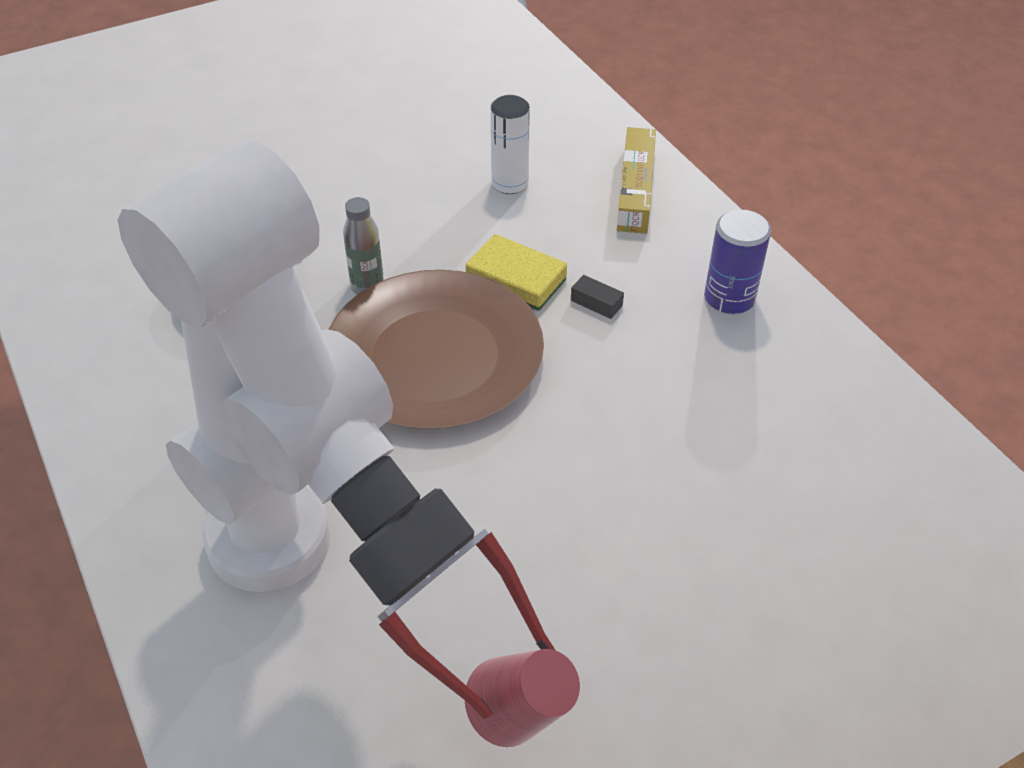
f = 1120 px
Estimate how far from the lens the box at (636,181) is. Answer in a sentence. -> Relative to the camera, the box at (636,181) sits at a depth of 5.0 feet.
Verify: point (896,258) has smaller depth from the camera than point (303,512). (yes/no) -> no
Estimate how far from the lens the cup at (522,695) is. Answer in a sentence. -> As far as I can tell, the cup at (522,695) is 2.9 feet from the camera.
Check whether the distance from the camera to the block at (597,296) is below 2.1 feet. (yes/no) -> no
